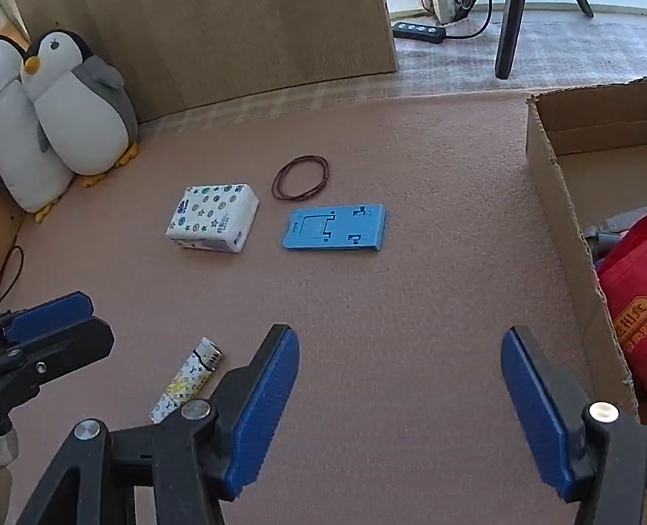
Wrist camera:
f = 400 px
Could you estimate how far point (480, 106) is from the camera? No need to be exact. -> 32 cm.
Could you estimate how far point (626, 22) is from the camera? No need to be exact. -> 32 cm.
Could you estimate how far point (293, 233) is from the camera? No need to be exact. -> 31 cm.
